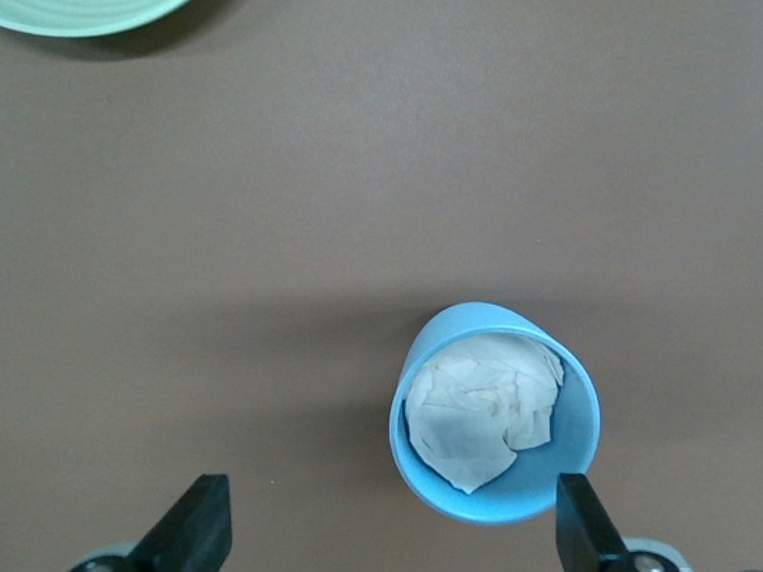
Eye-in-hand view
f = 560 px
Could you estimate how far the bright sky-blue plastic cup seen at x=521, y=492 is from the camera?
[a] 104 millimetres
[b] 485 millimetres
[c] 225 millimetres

[c] 225 millimetres

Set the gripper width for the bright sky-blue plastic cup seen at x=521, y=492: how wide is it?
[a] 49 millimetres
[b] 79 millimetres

[b] 79 millimetres

